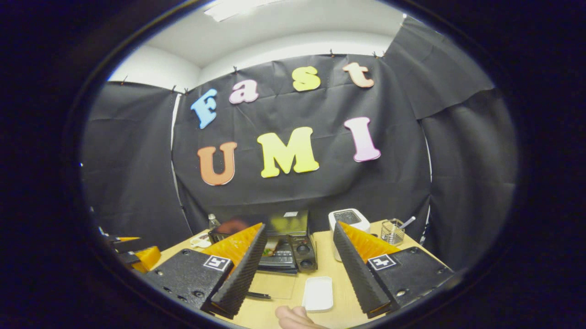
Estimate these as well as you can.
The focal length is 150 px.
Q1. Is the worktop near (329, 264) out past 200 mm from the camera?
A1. yes

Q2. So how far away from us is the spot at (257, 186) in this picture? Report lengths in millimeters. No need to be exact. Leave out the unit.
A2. 853

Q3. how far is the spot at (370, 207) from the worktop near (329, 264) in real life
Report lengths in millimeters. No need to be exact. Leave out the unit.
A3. 494

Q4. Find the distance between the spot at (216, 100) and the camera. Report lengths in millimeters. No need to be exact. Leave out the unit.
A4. 911

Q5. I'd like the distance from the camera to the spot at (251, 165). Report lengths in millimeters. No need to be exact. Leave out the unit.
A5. 869

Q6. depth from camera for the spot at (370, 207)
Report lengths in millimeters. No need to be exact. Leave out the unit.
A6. 765

